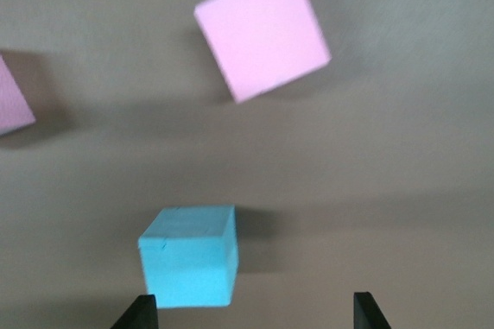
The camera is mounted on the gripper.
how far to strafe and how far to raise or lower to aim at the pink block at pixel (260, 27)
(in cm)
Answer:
0.1 cm right, 14.0 cm up
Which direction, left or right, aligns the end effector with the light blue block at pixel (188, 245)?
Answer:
left
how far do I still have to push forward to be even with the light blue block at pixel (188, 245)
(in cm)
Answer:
about 7.2 cm
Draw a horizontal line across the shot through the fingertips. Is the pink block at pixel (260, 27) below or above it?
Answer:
above
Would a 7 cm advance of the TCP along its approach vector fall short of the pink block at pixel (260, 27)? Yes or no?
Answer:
no
